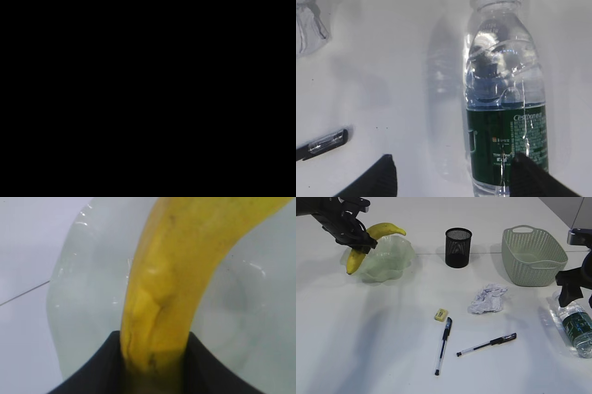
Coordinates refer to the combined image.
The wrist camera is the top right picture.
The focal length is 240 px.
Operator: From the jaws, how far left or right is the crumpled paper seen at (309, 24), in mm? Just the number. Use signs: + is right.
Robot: -117
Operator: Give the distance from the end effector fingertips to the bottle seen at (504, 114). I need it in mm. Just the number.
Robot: 62
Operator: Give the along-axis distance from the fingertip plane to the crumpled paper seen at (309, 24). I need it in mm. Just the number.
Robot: 120
